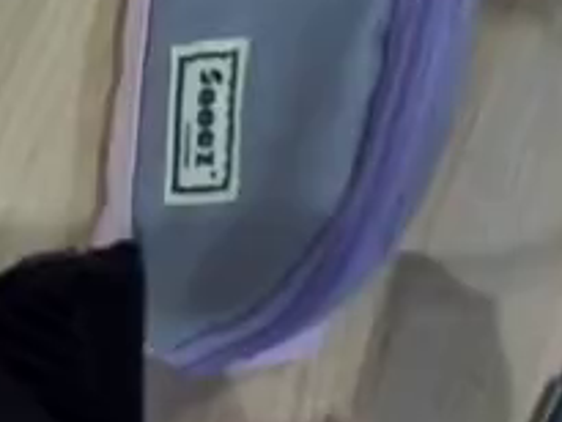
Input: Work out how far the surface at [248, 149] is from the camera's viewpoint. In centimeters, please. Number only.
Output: 21.9
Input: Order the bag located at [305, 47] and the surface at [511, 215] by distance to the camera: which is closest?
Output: bag located at [305, 47]
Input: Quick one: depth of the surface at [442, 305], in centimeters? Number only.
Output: 31.1
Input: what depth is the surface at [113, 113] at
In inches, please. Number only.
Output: 11.3
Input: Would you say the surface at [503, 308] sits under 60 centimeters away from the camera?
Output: yep
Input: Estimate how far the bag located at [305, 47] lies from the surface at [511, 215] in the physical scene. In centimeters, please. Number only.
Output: 13.0
